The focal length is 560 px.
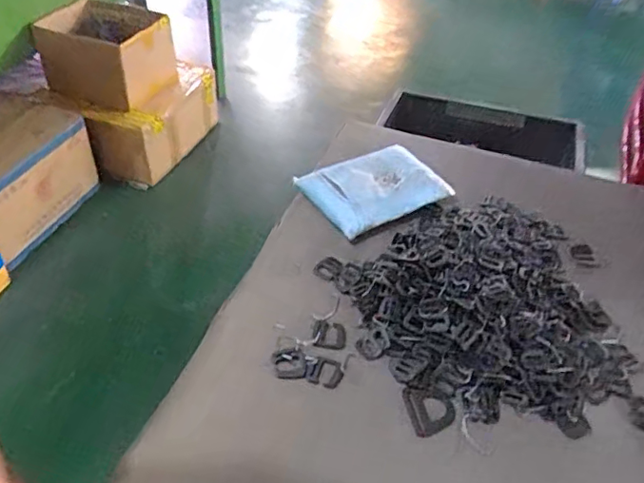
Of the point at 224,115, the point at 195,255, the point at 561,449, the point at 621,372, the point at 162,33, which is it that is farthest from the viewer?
the point at 224,115

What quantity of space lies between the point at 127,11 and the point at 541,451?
1.790 m

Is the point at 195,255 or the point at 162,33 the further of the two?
the point at 162,33

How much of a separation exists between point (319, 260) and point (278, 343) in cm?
12.5

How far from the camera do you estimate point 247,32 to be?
2.522m

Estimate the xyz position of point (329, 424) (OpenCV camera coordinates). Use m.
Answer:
(0.007, 0.158, 0.485)

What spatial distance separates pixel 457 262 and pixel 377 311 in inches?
3.74

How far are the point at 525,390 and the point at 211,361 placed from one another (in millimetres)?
283

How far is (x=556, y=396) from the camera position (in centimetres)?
49.9

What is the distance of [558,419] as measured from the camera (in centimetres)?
49.2

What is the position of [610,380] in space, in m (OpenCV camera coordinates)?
(0.266, 0.129, 0.519)

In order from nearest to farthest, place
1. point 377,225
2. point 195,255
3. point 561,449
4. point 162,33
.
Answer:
point 561,449 → point 377,225 → point 195,255 → point 162,33

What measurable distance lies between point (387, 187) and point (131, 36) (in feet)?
4.238

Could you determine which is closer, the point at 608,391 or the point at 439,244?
the point at 608,391

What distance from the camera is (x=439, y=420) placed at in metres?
0.489

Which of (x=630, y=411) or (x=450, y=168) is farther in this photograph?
(x=450, y=168)

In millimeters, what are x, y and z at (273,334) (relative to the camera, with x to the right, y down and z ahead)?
(-47, 89, 542)

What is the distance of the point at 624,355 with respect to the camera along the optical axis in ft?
1.774

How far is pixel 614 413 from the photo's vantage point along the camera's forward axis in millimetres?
498

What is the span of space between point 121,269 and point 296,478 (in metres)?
1.253

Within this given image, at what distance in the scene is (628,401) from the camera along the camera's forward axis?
50.6cm

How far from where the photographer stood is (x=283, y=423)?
0.482 meters

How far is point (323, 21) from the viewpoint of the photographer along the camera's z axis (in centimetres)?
263.1
